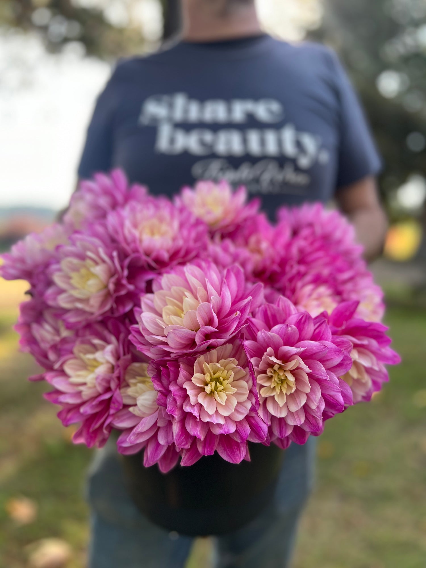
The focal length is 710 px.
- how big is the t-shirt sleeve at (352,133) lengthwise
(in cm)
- 23.0 centimeters.
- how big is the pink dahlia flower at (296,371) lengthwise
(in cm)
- 16.0 centimeters.
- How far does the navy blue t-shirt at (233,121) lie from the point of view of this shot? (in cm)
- 116.0 centimeters.
